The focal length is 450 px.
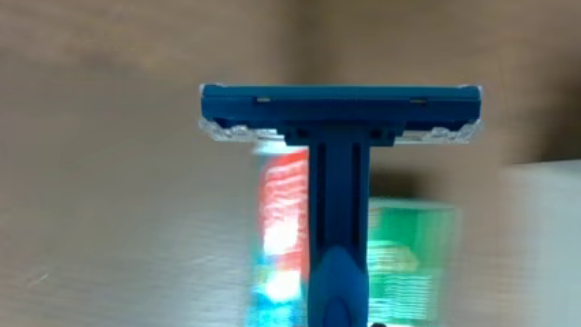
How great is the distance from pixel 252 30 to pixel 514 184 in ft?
0.548

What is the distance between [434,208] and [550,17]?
12.4 centimetres

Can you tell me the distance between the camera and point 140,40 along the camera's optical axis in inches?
9.43

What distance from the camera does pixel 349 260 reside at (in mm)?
75

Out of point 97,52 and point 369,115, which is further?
point 97,52

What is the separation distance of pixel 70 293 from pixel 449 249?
214 millimetres

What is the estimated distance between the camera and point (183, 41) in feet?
0.784

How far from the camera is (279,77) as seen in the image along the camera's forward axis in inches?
9.44

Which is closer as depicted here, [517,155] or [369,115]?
[369,115]

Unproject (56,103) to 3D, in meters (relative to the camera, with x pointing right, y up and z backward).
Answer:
(-0.121, 0.031, -0.243)

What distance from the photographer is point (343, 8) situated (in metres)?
0.236

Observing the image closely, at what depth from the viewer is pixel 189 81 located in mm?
241

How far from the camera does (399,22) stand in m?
0.236

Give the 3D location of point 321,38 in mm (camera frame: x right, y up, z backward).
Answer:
(17, 65, -238)

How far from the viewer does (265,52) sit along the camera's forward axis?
0.783 ft

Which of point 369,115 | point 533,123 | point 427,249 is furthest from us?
point 533,123

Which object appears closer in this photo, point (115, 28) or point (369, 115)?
point (369, 115)

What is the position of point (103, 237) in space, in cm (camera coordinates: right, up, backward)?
(-10.1, -4.1, -24.8)

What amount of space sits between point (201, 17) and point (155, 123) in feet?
0.198

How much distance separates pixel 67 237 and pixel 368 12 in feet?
0.661

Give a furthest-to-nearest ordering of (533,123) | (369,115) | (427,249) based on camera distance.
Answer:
(533,123) → (427,249) → (369,115)

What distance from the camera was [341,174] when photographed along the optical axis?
7.6 cm

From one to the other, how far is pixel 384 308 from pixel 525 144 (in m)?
0.121
